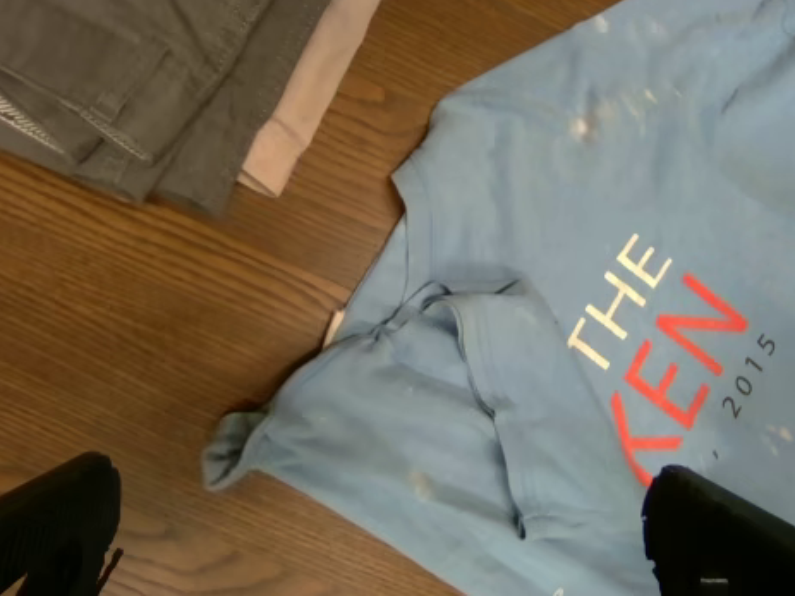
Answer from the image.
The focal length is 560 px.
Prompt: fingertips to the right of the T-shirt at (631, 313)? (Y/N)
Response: N

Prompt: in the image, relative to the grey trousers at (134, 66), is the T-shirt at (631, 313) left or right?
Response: right

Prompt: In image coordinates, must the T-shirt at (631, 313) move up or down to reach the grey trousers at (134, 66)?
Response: up

